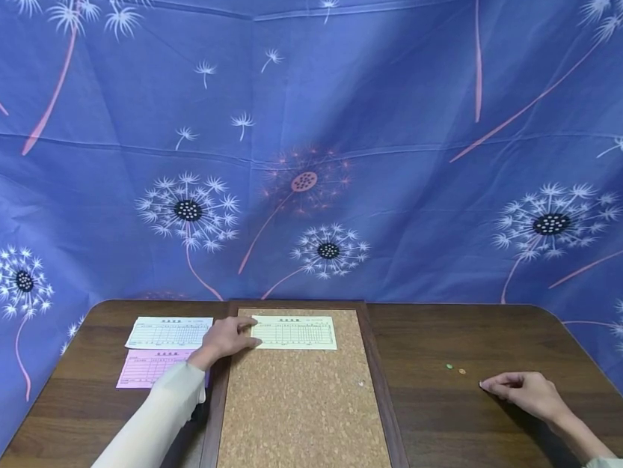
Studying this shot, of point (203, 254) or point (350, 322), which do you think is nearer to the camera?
point (203, 254)

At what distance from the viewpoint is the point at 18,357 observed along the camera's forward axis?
48.9cm

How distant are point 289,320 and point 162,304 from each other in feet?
0.980

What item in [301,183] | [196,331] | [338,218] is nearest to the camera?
[301,183]

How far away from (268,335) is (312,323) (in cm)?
9.7

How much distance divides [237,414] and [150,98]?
54.1 cm

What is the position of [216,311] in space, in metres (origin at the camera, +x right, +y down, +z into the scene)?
(-0.215, 0.193, 0.756)

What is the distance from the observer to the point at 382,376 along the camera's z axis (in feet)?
2.055

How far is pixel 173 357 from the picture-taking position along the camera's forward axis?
636 millimetres

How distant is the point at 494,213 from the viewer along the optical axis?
0.668 meters

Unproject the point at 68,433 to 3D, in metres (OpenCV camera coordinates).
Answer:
(-0.392, 0.358, 0.497)

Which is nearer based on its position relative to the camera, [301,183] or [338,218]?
[301,183]

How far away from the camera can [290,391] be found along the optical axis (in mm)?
588

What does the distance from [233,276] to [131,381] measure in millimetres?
287

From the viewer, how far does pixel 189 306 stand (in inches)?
29.99

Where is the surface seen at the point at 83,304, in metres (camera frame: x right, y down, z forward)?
(-0.497, 0.170, 0.689)

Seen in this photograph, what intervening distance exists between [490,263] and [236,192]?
53.1cm

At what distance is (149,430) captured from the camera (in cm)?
38.0

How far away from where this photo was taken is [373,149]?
53.2 cm

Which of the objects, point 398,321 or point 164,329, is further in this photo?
point 398,321

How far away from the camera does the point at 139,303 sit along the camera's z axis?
2.475ft

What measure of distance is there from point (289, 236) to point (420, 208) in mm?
228

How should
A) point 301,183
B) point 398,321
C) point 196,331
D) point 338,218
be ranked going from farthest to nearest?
point 398,321, point 196,331, point 338,218, point 301,183
